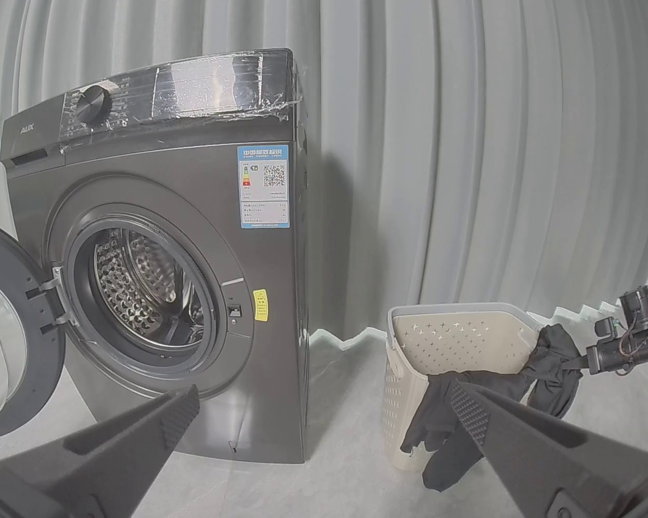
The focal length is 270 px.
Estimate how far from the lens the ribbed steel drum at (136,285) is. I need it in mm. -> Estimated at 620 mm.
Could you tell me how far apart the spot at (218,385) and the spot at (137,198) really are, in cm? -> About 37.1 cm.
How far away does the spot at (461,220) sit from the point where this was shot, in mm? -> Its depth is about 940 mm.
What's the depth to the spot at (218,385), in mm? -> Roughly 478 mm from the viewpoint.
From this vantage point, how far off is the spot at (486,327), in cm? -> 69.2 cm from the camera.
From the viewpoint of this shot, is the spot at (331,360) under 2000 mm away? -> yes
